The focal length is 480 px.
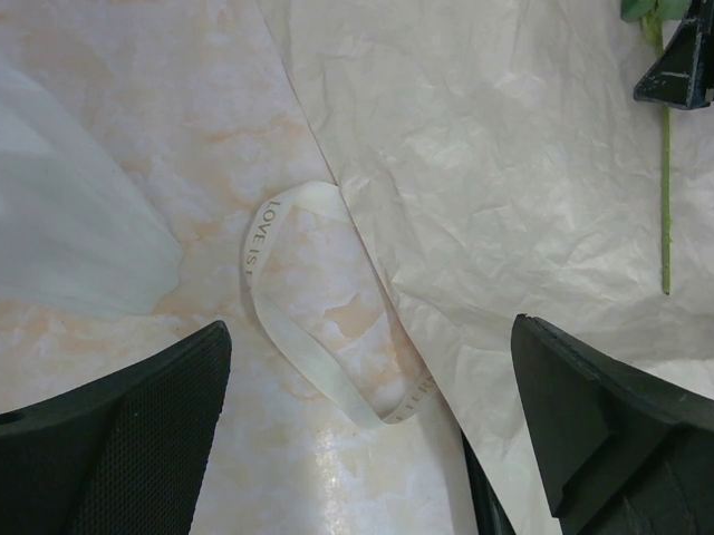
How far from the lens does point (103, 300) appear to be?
0.260 m

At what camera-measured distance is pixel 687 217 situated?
402mm

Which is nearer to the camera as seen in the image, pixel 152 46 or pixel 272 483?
pixel 272 483

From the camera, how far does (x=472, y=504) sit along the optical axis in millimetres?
336

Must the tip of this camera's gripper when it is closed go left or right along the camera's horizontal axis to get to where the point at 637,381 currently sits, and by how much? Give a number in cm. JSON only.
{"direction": "right", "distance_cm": 4.9}

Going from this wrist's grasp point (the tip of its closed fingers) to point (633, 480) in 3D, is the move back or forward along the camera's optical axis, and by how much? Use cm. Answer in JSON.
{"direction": "back", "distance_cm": 6.9}

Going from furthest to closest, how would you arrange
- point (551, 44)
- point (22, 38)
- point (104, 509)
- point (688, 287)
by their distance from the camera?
point (551, 44), point (688, 287), point (22, 38), point (104, 509)

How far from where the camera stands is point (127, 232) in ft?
0.768

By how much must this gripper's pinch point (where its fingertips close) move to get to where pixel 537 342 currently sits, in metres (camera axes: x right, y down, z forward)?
(0.042, 0.001, -0.023)

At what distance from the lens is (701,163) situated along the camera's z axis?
41.3cm

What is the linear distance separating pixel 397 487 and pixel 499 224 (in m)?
0.211

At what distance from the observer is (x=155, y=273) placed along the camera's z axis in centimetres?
29.6

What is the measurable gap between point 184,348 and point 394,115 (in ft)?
1.021

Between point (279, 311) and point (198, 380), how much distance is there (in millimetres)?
226

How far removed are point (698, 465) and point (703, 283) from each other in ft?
1.348

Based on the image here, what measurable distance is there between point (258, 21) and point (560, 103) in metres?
0.263

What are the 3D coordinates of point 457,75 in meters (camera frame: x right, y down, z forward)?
(0.085, -0.162, 0.401)

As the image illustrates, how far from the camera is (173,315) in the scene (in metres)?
0.338

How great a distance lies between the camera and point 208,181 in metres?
0.360

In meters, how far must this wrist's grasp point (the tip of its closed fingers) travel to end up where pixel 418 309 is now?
0.205

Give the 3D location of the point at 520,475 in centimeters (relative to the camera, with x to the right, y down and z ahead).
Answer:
(10.2, 13.0, 29.6)

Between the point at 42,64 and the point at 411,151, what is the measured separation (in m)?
0.282

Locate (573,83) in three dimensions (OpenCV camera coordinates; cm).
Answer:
(19.1, -16.3, 41.5)

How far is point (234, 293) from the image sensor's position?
0.346 meters

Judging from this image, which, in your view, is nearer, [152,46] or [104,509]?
[104,509]

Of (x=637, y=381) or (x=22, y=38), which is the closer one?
(x=637, y=381)

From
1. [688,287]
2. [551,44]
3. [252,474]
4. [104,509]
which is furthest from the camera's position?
[551,44]
